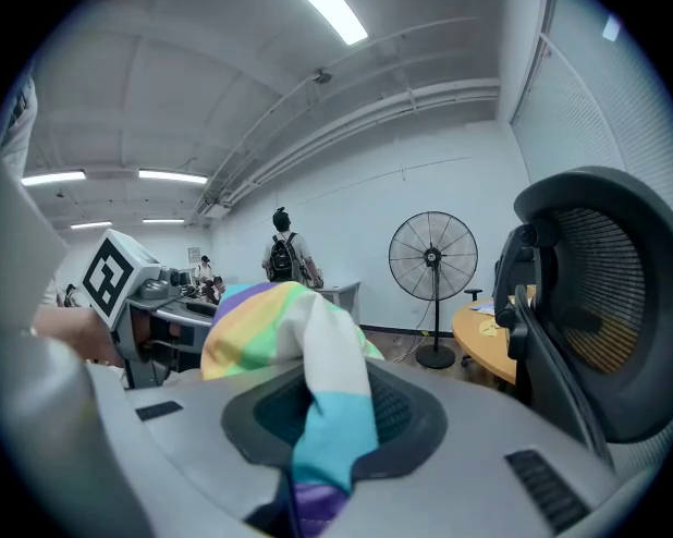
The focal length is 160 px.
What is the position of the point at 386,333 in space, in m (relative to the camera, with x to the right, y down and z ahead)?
(0.675, 0.886, 2.097)

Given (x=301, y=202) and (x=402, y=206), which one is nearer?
(x=402, y=206)

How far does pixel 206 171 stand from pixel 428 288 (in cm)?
471.1

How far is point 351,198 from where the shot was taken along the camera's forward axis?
2223mm

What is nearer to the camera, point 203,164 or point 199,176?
point 199,176

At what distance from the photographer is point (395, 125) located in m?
1.733

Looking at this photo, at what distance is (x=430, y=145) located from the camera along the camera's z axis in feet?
5.098

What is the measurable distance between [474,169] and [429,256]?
1.230 metres

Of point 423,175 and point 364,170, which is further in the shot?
point 364,170

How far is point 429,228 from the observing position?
4.213 ft

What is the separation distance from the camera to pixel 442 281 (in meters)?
1.274

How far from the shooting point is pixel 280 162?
2312 mm

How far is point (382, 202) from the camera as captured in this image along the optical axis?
78.30 inches

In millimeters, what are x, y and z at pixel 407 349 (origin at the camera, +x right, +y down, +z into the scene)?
(806, 907, 1655)

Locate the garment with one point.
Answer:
[320, 426]

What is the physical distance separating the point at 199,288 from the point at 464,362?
406.0cm

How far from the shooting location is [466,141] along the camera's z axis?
51.51 inches

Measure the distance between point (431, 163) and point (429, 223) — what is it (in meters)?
0.972
